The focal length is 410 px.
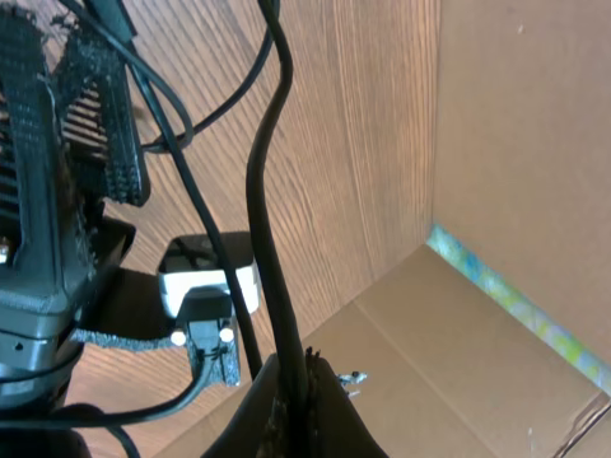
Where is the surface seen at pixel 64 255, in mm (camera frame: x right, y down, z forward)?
(-72, 8, 123)

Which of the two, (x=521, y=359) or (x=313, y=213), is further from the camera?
(x=521, y=359)

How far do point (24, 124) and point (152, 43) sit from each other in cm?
27.1

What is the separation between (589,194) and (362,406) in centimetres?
52.8

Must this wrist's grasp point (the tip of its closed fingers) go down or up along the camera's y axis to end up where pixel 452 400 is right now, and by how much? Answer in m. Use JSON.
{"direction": "down", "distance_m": 0.281}

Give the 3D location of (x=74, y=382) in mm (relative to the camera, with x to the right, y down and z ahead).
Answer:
(-305, 203, 540)

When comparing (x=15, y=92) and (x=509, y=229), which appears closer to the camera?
(x=15, y=92)

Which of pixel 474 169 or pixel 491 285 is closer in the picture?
pixel 474 169

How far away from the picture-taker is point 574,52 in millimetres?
415

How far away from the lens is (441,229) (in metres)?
0.884

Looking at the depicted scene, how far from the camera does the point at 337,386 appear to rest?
76 millimetres

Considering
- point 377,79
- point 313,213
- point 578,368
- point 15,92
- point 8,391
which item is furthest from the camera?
point 578,368

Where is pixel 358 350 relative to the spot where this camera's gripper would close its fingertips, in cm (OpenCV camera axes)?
(10.9, 21.4, 74.7)

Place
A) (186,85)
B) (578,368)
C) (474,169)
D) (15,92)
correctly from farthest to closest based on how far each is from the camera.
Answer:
(578,368)
(474,169)
(186,85)
(15,92)

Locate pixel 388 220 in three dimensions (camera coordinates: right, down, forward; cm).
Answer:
(15.5, -1.5, 77.0)

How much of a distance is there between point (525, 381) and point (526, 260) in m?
0.231

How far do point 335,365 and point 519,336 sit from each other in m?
0.361

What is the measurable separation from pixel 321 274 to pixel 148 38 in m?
0.496

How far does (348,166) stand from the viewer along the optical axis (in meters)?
0.602

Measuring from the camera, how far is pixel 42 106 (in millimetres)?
113

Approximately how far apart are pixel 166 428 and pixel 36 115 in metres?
0.781

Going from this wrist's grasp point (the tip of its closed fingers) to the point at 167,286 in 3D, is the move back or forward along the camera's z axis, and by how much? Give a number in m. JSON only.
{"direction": "forward", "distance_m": 0.075}

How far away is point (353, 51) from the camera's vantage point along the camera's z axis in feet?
1.572

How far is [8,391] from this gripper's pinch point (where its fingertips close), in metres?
0.137

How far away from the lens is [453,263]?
896 millimetres

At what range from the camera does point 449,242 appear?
885 millimetres

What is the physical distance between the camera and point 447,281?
88.3cm
